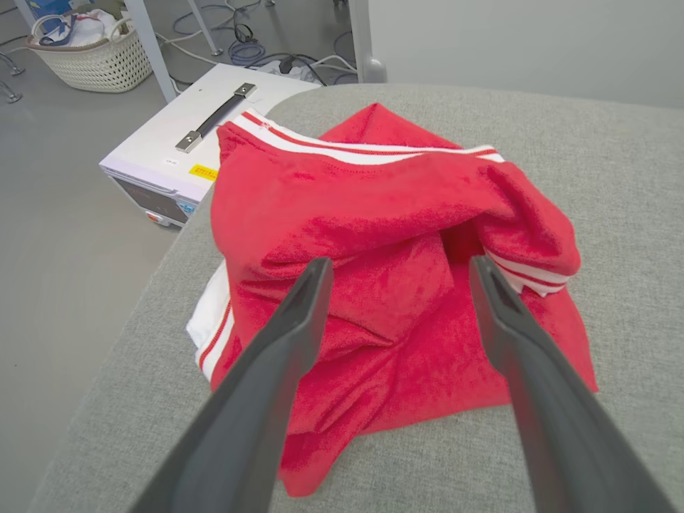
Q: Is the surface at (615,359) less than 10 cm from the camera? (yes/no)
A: no
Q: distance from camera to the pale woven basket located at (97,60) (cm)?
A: 96.0 cm
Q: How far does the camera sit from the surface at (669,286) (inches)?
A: 6.8 in
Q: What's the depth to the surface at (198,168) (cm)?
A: 58.0 cm
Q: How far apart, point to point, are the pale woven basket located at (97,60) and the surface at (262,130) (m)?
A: 1.059 m
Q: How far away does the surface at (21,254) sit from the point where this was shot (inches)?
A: 31.1 in
